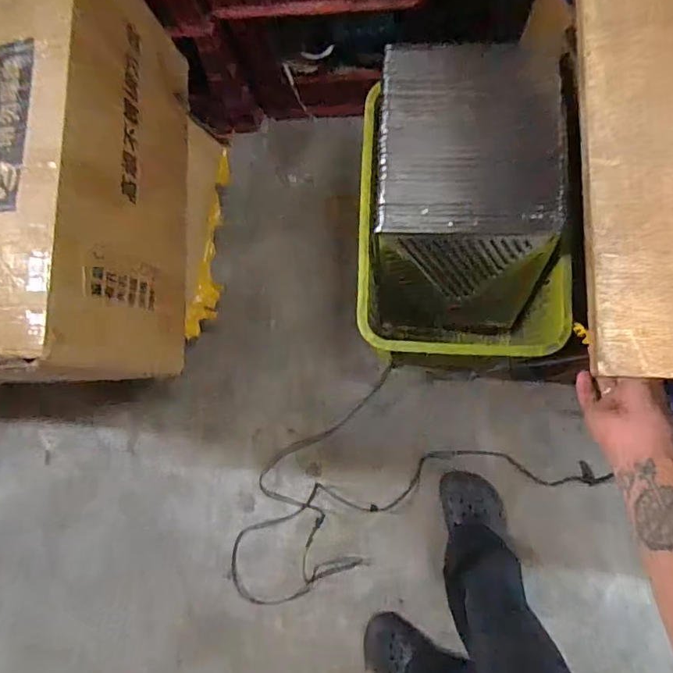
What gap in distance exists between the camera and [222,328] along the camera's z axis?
1301mm

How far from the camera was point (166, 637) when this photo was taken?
1289 mm

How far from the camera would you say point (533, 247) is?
33.26 inches

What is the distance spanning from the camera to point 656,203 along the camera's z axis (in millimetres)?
379

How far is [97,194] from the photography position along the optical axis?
710 millimetres

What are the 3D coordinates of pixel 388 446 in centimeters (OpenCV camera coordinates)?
(12.6, 26.2, 119.6)

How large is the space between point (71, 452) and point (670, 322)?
4.791 ft

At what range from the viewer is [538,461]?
1.168 meters

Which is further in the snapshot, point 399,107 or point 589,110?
point 399,107

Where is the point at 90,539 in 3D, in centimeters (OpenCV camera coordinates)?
(-66.7, 55.3, 140.9)

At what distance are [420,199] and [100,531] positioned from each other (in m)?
1.235

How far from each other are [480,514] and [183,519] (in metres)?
0.760

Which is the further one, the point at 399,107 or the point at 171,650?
the point at 171,650

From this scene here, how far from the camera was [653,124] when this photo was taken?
384 mm

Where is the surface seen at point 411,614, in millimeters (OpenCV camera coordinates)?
(175, 633, 1158)

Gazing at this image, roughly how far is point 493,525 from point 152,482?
88.8cm

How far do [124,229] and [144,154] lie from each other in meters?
0.152

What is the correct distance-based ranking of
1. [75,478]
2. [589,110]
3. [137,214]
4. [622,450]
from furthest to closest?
[75,478]
[137,214]
[622,450]
[589,110]

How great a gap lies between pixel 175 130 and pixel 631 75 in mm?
808

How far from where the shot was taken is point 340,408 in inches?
49.40

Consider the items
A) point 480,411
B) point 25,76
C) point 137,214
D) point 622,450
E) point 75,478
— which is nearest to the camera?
point 622,450

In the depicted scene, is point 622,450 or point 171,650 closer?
point 622,450

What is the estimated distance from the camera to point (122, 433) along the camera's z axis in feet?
4.498
